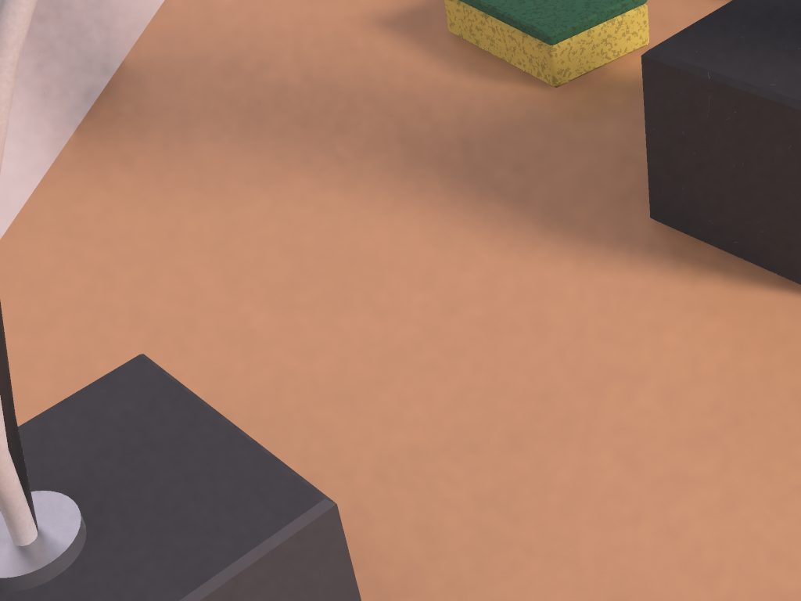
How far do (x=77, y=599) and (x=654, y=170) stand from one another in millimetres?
289

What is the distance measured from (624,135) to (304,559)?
12.21 inches

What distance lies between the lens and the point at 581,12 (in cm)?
64.2

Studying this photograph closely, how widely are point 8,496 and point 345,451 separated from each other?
0.158m

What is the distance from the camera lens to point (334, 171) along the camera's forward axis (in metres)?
0.618

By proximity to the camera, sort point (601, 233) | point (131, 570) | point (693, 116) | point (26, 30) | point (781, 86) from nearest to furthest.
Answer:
1. point (26, 30)
2. point (131, 570)
3. point (781, 86)
4. point (693, 116)
5. point (601, 233)

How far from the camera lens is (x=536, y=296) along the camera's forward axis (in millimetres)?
523

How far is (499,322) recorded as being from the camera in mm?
513

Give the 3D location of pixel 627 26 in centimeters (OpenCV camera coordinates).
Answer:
(10.6, -12.8, 65.2)

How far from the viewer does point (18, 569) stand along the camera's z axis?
343 millimetres

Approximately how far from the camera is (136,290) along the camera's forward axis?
567mm

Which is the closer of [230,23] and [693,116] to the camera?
[693,116]

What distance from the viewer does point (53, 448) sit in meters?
0.386

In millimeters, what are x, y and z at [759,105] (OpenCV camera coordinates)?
(122, -66, 473)

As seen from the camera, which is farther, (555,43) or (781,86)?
(555,43)

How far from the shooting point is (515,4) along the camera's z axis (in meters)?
0.660

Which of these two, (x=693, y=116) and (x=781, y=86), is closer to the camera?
(x=781, y=86)

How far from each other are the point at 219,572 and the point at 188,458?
0.145ft

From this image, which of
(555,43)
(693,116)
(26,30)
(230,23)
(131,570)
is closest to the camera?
(26,30)

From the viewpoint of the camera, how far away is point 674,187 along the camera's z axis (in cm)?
52.8

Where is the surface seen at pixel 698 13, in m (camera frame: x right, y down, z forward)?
(0.146, -0.141, 0.685)

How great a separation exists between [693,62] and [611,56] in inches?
6.52

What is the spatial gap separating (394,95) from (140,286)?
0.555 feet
